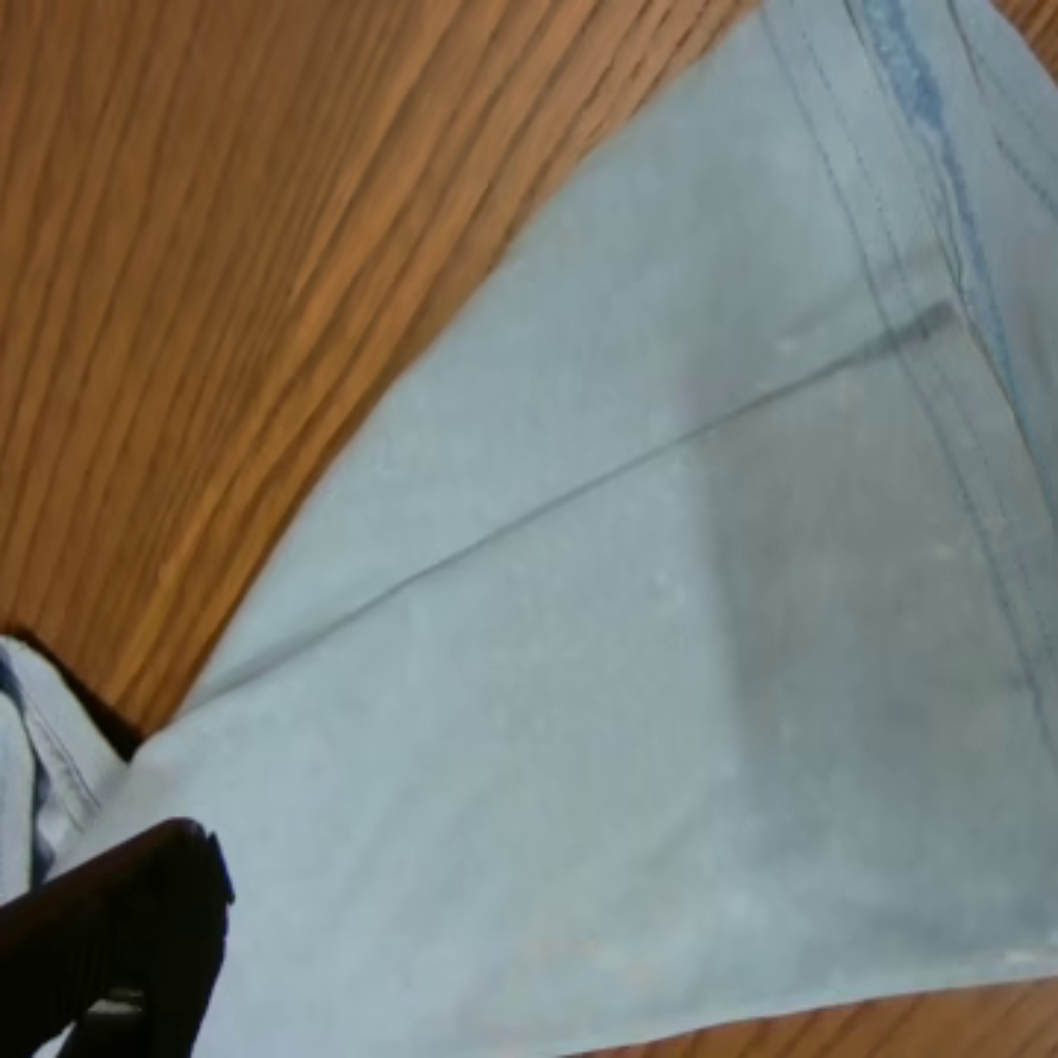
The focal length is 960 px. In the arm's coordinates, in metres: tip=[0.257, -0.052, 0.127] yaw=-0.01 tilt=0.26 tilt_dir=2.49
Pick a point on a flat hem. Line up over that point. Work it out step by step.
Flat hem: pixel (1021, 559)
Where the gripper would land: (794, 522)
Offset right in the picture: about 0.051 m
Offset up in the picture: about -0.004 m
Picture right, in the arm's axes = (cos(yaw), sin(yaw)) = (cos(-0.01), sin(-0.01)) = (1.000, -0.010)
Picture up, in the arm's axes = (-sin(yaw), cos(yaw)) = (0.010, 1.000)
Move = offset right * picture right + offset up * picture up = 0.051 * (1.000, -0.010) + (-0.004) * (0.010, 1.000) = (0.051, -0.005) m
Goal = tip + move = (0.257, -0.052) + (0.051, -0.005) = (0.308, -0.057) m
Distance to move = sqrt(0.051^2 + (-0.005)^2) = 0.051 m
Lined up already (within 0.02 m)? 0.051 >= 0.02, so no
